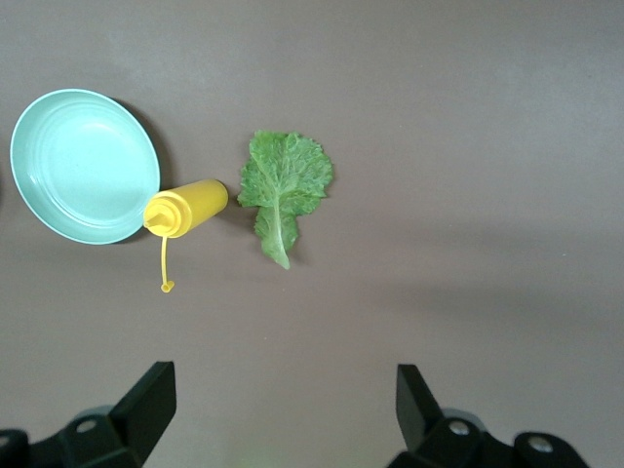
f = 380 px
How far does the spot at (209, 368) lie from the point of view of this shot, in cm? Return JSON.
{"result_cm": 57.6}
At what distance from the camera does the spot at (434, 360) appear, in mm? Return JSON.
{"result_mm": 546}
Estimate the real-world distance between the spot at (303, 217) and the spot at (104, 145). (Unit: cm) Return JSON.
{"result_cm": 27.9}
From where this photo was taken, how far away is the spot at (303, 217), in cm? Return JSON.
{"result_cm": 50.6}
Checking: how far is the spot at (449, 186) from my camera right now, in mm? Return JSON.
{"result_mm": 481}
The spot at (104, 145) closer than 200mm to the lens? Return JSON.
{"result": false}
